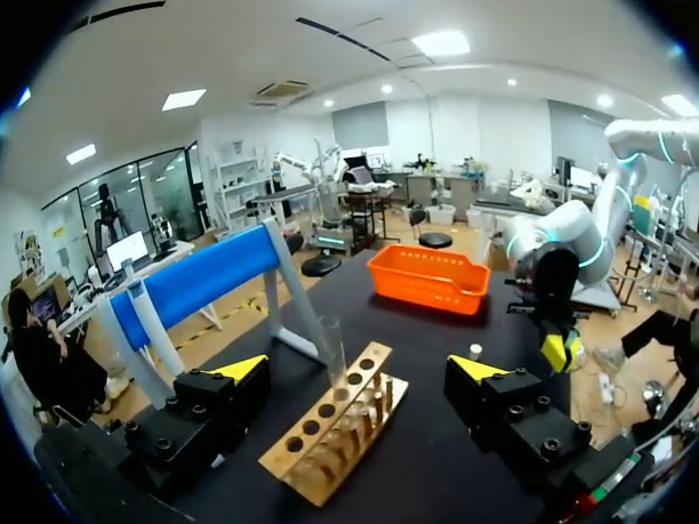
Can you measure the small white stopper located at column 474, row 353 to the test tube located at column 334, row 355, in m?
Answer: ~0.288 meters
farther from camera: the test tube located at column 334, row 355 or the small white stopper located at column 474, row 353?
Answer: Farther: the small white stopper
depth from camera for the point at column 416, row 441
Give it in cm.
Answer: It's 26.4 centimeters away.
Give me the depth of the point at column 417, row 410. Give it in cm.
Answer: Roughly 31.3 centimeters.
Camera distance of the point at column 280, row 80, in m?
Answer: Approximately 2.880 meters.
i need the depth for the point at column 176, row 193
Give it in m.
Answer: 4.473 meters from the camera.
